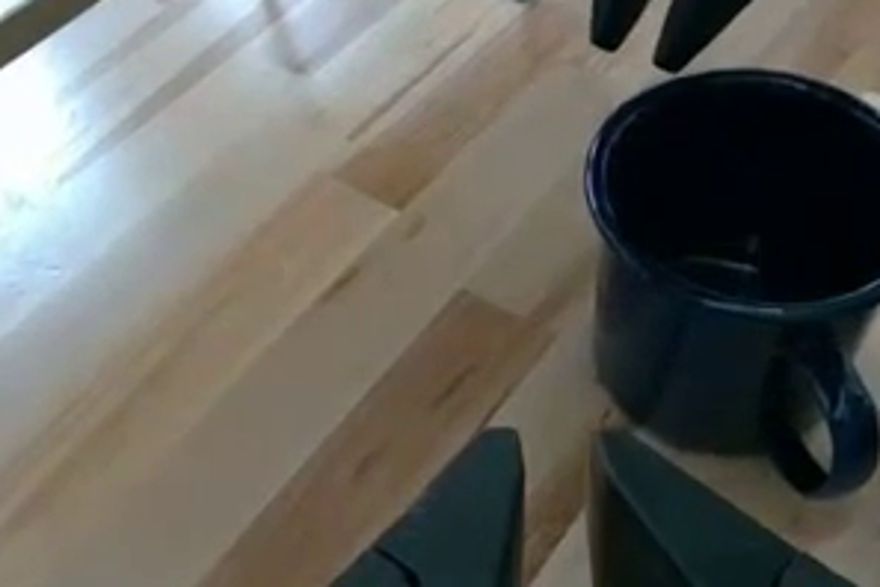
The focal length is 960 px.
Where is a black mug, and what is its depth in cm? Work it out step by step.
Position in the image: (760, 185)
Endpoints: (695, 447), (794, 78)
Apparent span = sqrt((794 - 695)**2 + (447 - 78)**2) = 382 px
True span ~ 12.7 cm
Depth = focal length * true span / apparent span = 960 * 12.7 / 382 = 31.9 cm
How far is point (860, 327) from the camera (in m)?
0.27
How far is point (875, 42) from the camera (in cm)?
46.8
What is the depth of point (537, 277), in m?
0.39
